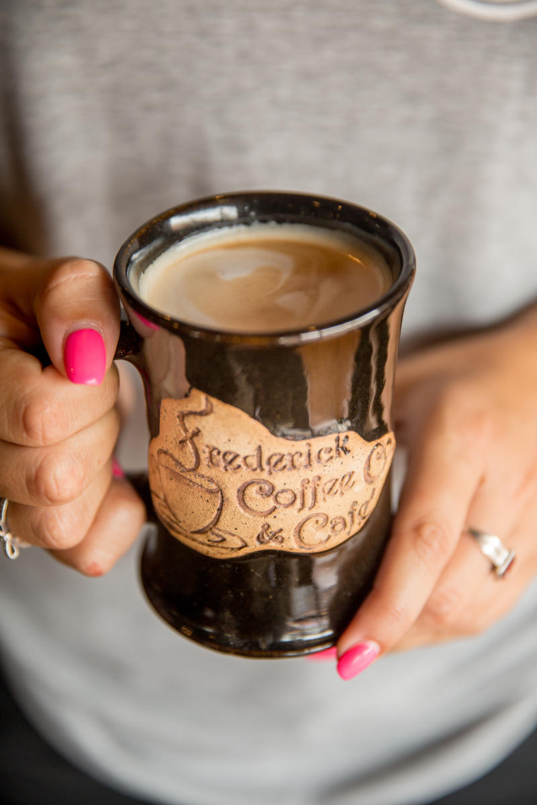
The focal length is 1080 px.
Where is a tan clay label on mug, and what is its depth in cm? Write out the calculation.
Position in the image: (260, 480)
Edge pixels: (149, 466), (378, 495)
Size in pixels = √((378 - 149)² + (495 - 466)²) = 231 px
Physical size ≈ 6.4 cm
Depth = focal length × physical size / size in pixels = 1080 × 6.4 / 231 = 29.9 cm
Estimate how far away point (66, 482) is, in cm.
31.9
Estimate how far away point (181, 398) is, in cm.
29.2
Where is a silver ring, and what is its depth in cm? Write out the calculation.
Position in the image: (493, 551)
Edge pixels: (474, 528), (508, 569)
Size in pixels = √((508 - 474)² + (569 - 528)²) = 53 px
Physical size ≈ 1.9 cm
Depth = focal length × physical size / size in pixels = 1080 × 1.9 / 53 = 38.7 cm
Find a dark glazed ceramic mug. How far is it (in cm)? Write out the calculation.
Position in the image: (266, 443)
Edge pixels: (262, 655), (269, 194)
Size in pixels = √((269 - 262)² + (655 - 194)²) = 461 px
Physical size ≈ 12.9 cm
Depth = focal length × physical size / size in pixels = 1080 × 12.9 / 461 = 30.2 cm
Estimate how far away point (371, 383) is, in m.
0.30
